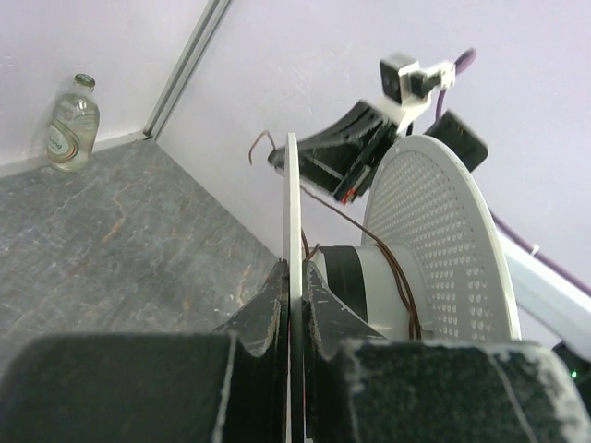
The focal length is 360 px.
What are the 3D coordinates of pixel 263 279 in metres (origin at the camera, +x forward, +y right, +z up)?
(0.765, -0.079, -0.120)

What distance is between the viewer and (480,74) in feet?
2.00

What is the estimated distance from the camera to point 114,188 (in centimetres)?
67.0

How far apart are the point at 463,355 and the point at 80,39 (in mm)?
656

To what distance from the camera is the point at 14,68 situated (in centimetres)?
47.6

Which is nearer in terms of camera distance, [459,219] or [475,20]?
[459,219]

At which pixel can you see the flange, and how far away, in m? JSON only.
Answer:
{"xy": [292, 203], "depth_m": 0.125}

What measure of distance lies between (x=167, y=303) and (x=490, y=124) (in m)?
0.63

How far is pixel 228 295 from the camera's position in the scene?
0.68 meters

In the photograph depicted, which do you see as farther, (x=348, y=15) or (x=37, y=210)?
(x=348, y=15)

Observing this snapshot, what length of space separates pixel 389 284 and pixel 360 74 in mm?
592

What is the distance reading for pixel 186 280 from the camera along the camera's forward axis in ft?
2.10

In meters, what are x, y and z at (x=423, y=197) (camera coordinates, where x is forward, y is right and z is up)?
(0.171, 0.058, 0.012)

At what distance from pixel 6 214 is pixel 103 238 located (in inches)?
5.18

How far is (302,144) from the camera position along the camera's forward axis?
0.38 meters

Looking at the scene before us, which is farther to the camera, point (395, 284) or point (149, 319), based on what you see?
point (149, 319)

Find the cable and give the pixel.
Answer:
(355, 221)

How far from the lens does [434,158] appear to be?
16.1 cm

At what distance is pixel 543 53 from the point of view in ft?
1.88
